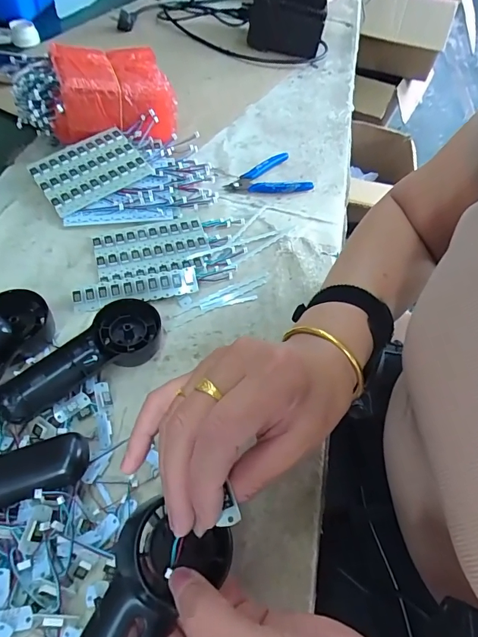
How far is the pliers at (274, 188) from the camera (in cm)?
56.9
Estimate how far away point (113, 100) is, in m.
0.514
